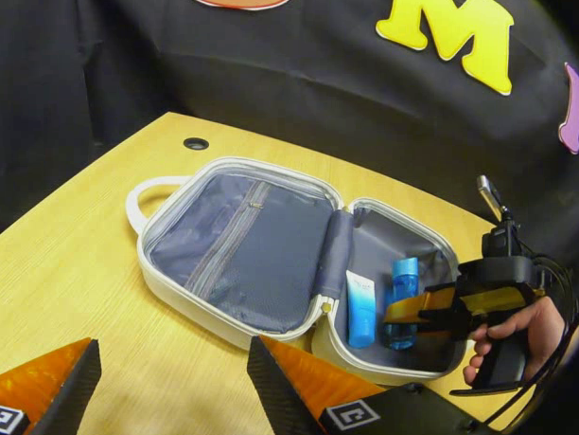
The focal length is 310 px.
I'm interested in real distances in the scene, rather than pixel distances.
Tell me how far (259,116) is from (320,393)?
2.046ft

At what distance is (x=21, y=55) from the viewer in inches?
13.17

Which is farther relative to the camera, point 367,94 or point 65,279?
point 367,94

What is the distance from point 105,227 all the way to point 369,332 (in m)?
0.35

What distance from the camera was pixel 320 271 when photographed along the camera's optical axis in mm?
326

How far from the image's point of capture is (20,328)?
183 millimetres

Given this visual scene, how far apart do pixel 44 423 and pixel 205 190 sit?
13.62 inches

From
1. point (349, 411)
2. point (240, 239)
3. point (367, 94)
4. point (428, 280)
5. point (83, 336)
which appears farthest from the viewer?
point (367, 94)

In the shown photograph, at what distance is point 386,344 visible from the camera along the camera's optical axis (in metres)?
0.33

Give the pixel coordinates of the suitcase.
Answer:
[236, 252]

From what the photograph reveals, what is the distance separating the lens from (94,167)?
15.78 inches

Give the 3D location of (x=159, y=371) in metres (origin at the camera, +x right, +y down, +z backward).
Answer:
(-0.105, 0.163, -0.222)

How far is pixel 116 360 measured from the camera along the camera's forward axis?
21.2cm

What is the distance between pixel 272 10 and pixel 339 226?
47.8cm

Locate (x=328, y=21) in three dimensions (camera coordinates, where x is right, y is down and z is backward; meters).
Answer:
(0.122, -0.420, -0.471)

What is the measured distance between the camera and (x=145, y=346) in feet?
0.77

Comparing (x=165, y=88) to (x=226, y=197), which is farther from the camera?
(x=165, y=88)

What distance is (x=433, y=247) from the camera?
17.86 inches
